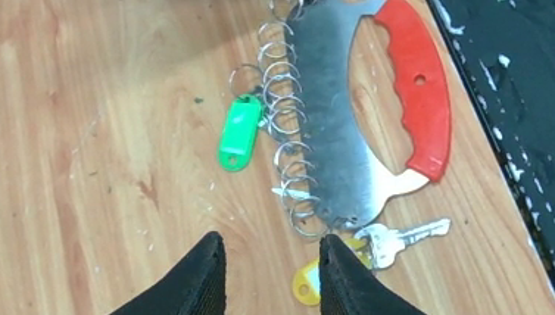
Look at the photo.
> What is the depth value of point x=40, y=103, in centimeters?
45.9 centimeters.
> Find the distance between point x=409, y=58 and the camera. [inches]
14.6 inches.
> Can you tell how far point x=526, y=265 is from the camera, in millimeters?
323 millimeters.
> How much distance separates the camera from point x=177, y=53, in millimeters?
431 millimeters.
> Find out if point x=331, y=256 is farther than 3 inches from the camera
Yes.
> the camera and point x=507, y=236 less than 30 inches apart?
Yes.
